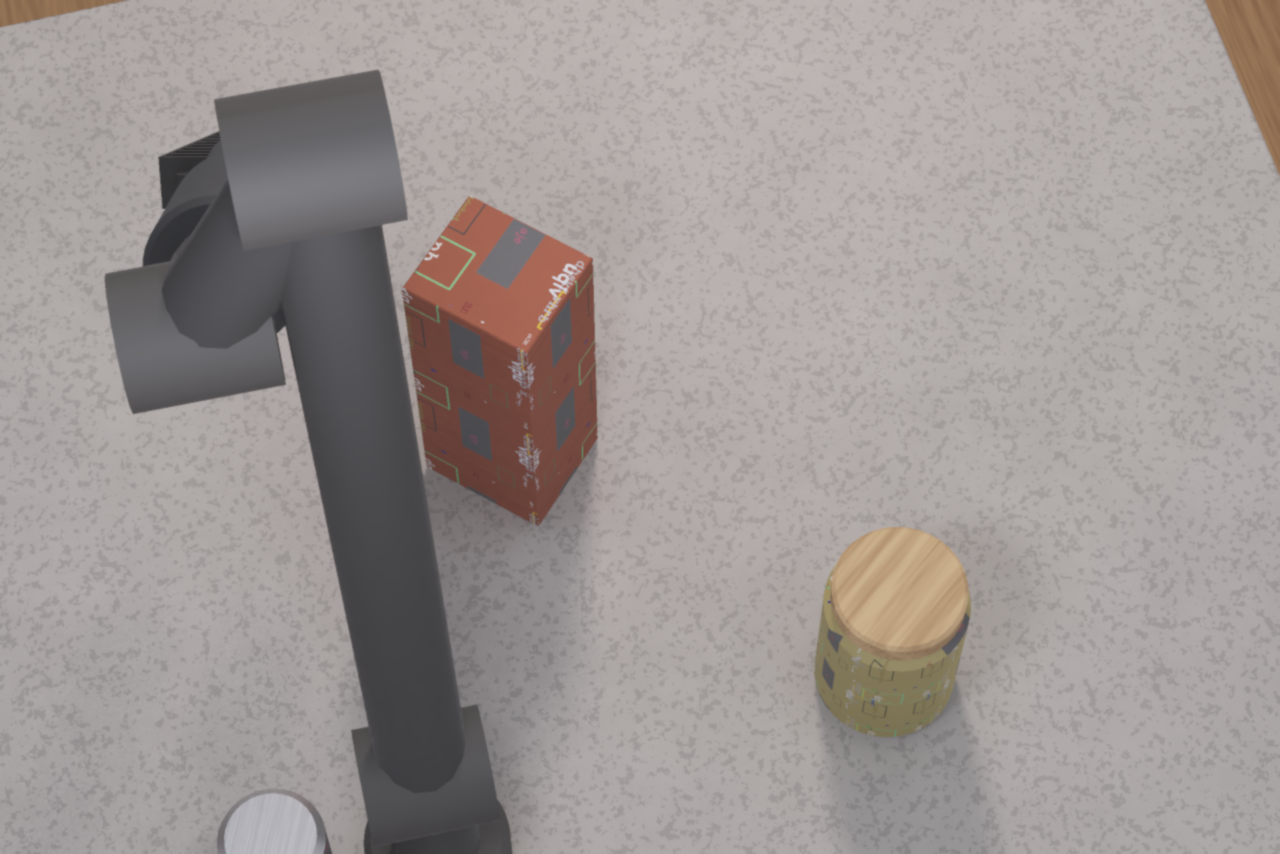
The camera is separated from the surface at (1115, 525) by 1.67 m.
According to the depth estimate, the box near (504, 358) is 1.51 m from the camera.
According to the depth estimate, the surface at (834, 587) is 1.53 m from the camera.
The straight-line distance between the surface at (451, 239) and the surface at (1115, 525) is 0.42 m.
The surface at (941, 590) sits 1.52 m from the camera.
